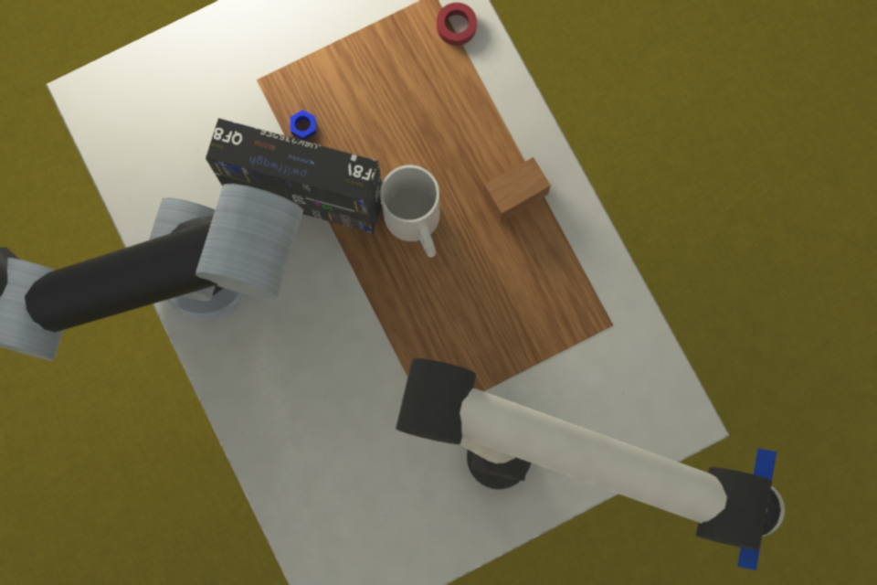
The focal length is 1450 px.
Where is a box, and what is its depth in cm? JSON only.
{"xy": [299, 173], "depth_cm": 170.0}
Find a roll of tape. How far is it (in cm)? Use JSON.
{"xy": [456, 11], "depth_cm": 189.9}
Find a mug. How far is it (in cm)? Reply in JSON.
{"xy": [410, 203], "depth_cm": 186.2}
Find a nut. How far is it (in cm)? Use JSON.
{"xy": [299, 118], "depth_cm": 187.7}
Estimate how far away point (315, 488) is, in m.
1.802
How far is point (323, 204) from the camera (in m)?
1.770
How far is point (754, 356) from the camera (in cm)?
258.5
